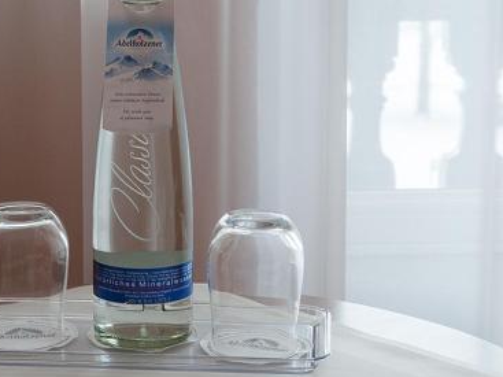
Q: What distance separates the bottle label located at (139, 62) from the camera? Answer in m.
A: Roughly 1.060 m.
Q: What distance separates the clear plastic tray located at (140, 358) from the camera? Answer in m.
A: Roughly 1.050 m.
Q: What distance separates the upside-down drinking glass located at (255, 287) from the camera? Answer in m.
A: Roughly 1.123 m.
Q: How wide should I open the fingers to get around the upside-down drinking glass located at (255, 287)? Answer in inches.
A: Roughly 2.6 in.
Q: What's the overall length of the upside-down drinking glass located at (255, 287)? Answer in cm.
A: Roughly 10.7 cm.
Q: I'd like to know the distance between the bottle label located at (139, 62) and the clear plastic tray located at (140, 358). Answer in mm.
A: Roughly 205 mm.
